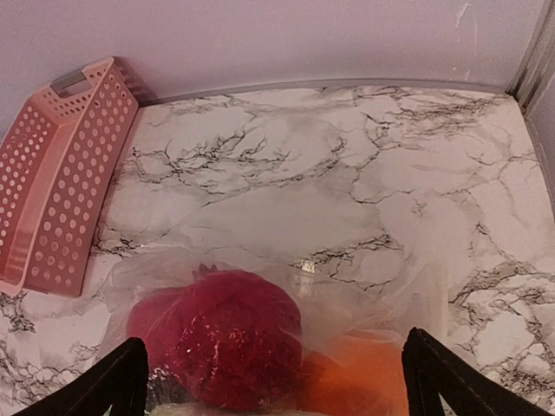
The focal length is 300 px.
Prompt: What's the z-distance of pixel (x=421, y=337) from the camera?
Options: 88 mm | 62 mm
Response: 88 mm

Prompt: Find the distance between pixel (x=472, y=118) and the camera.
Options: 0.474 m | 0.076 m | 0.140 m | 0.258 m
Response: 0.258 m

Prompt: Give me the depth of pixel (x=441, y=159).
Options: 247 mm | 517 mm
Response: 247 mm

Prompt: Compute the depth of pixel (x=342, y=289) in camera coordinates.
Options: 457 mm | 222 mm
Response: 222 mm

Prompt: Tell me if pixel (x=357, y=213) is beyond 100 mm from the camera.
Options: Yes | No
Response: Yes

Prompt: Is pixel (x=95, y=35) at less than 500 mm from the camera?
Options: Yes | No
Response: Yes

